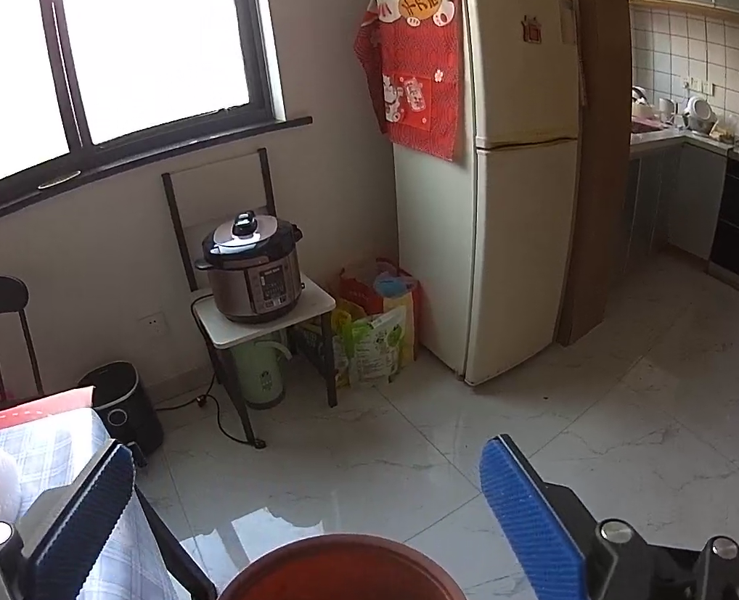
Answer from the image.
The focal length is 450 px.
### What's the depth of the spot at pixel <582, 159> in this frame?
1.413 m

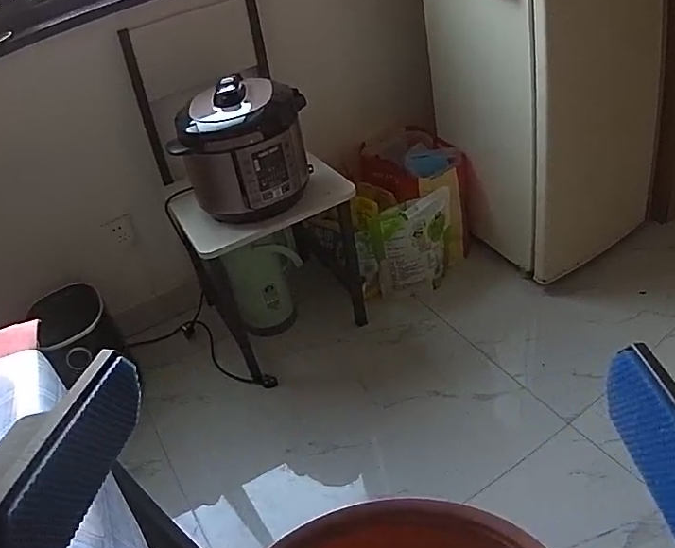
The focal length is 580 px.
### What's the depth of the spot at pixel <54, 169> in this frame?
1.338 m

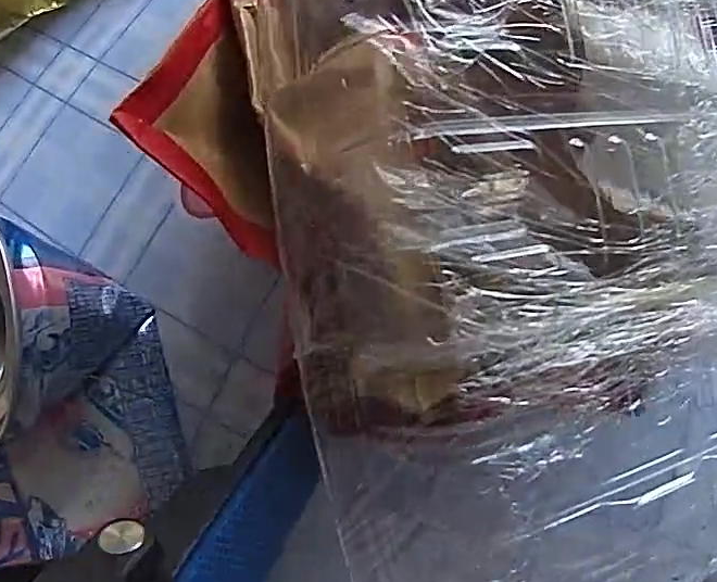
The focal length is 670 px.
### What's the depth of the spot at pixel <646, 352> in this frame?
0.093 m

